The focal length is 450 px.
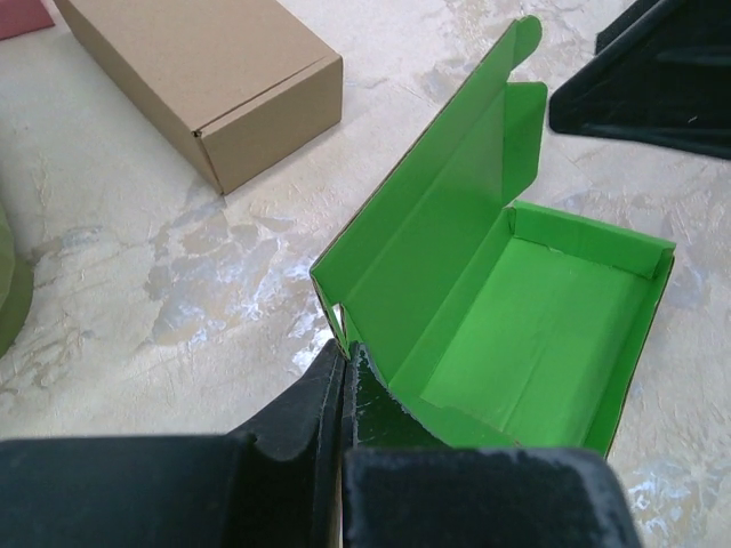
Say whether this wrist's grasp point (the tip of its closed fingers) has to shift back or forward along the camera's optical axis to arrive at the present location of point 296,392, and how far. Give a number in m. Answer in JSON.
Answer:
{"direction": "back", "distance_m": 0.051}

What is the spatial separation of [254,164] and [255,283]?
7.1 cm

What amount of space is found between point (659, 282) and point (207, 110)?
23.9 centimetres

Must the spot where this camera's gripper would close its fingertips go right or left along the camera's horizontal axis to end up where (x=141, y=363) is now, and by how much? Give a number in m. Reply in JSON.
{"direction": "left", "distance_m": 0.107}

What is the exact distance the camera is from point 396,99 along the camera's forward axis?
0.30 meters

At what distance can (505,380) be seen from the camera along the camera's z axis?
0.21 m

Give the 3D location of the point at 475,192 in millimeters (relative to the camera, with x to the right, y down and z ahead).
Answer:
(45, -38, 197)

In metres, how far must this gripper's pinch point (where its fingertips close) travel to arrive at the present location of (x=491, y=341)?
0.10

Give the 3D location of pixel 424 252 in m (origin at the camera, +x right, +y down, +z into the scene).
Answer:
(0.020, -0.010, 0.173)

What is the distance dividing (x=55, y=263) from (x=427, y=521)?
27.4 centimetres

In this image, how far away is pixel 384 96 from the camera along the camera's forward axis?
0.30m

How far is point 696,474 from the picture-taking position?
216mm

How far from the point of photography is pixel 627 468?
21.5 centimetres

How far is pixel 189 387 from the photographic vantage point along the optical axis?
0.712 feet

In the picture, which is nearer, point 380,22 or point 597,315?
point 597,315

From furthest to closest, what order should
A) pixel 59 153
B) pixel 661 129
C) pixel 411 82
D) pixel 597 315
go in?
1. pixel 411 82
2. pixel 59 153
3. pixel 597 315
4. pixel 661 129

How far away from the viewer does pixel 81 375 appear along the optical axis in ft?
0.71

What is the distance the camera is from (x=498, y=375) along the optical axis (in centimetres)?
21.7

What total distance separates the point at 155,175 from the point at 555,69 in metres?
0.28

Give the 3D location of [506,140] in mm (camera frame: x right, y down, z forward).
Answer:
(61, -63, 203)

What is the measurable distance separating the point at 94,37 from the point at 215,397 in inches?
8.60

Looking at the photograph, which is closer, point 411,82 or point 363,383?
point 363,383

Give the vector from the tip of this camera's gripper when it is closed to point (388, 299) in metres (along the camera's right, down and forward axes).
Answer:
(0.014, -0.016, 0.011)

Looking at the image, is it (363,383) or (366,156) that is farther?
(366,156)

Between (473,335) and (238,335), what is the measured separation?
0.396 feet

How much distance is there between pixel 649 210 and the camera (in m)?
0.28

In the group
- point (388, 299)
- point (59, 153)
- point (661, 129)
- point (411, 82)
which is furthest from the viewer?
point (411, 82)
